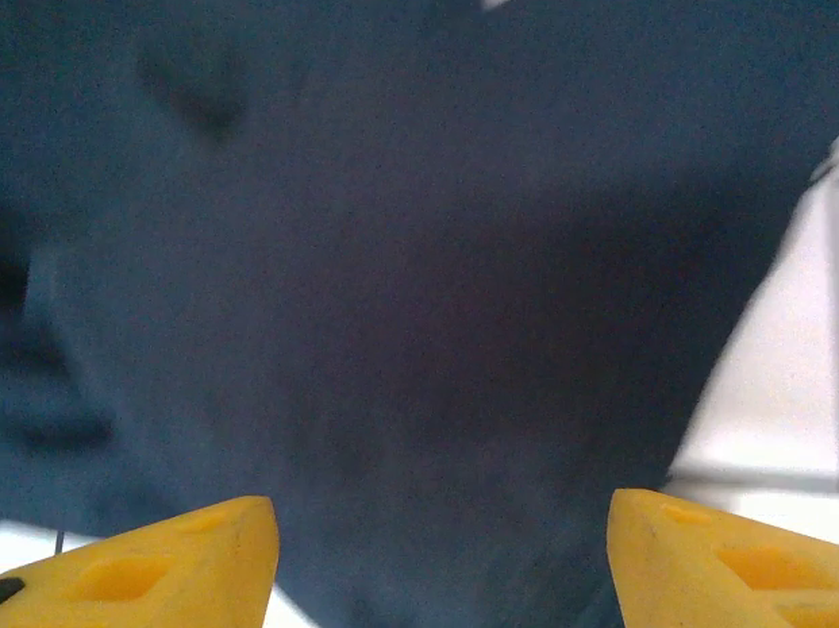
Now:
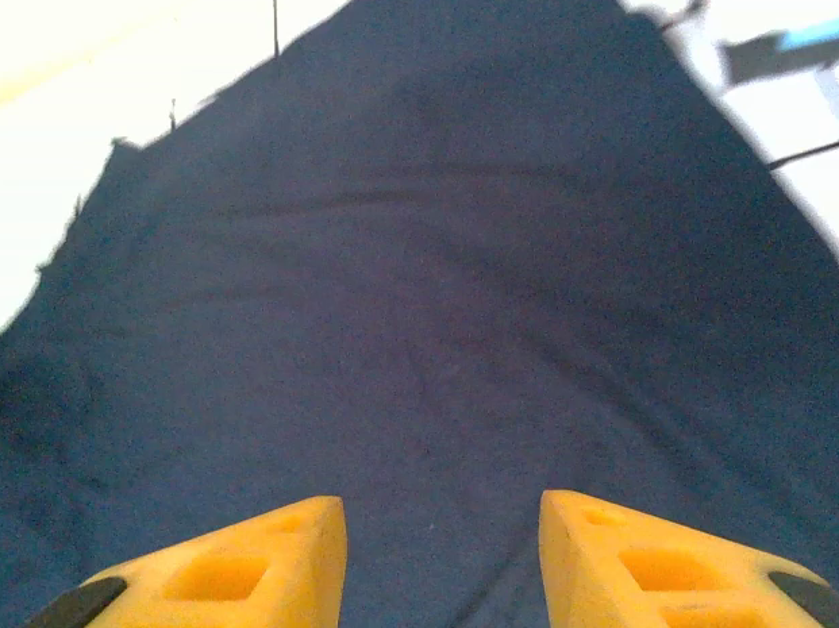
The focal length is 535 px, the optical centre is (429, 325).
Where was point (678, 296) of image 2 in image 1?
out of view
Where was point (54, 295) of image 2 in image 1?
out of view
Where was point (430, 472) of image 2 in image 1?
[485, 207]
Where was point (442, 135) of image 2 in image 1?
out of view
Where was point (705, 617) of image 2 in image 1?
on the gripper
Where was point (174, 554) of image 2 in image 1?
on the gripper
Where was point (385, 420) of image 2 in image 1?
[436, 140]
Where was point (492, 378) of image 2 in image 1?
[592, 104]
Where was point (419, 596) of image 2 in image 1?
[445, 349]
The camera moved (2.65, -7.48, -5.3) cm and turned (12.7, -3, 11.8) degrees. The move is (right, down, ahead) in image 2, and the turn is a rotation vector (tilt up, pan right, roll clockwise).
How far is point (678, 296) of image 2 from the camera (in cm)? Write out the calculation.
Match in image 1: out of view, so can't triangulate
Depth by eye ≈ 23.9 cm
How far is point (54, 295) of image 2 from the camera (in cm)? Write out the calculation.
Match in image 1: out of view, so can't triangulate
Depth by eye ≈ 40.7 cm
